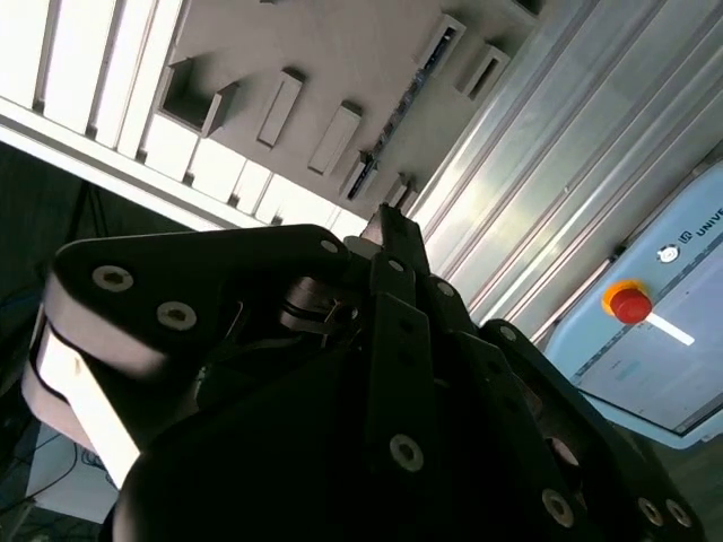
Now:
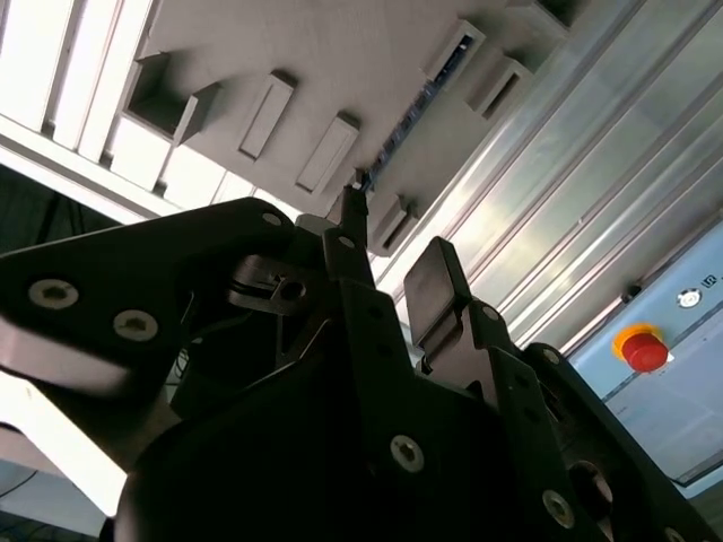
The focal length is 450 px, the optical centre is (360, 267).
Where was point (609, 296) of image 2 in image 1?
[598, 258]
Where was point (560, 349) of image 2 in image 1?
[556, 312]
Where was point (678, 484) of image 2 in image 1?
[674, 437]
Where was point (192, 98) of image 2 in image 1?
[217, 96]
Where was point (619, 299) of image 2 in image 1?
[607, 260]
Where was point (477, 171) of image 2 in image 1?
[467, 149]
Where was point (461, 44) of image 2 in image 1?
[445, 35]
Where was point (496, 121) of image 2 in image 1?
[482, 102]
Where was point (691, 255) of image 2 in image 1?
[667, 214]
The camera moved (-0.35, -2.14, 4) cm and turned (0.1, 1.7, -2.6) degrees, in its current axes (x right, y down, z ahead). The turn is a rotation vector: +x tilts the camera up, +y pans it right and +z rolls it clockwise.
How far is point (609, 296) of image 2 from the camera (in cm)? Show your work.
Match in image 1: (598, 258)
Lens distortion: small
Corrected for the turn = (598, 258) rotated by (-0.1, -1.7, 2.6) degrees = (581, 269)
Shift in x = 581 − 609 = -28 px
Pixels from centre = 581 − 360 = 221 px
Depth = (focal length × move right − pixels from centre × move ahead) / shift = (450 × (-0.35) − 221 × 4) / (-28) = (-157.5 − 884) / (-28) = -1041.5 / (-28) = 37.2 cm
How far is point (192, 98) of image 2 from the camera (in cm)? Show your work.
Match in image 1: (217, 96)
Lens distortion: small
Corrected for the turn = (217, 96) rotated by (-0.1, -1.7, 2.6) degrees = (210, 89)
Shift in x = 210 − 192 = 18 px
Pixels from centre = 210 − 360 = -150 px
Depth = (focal length × move right − pixels from centre × move ahead) / shift = (450 × (-0.35) − (-150) × 4) / 18 = (-157.5 − (-600)) / 18 = 442.5 / 18 = 24.6 cm
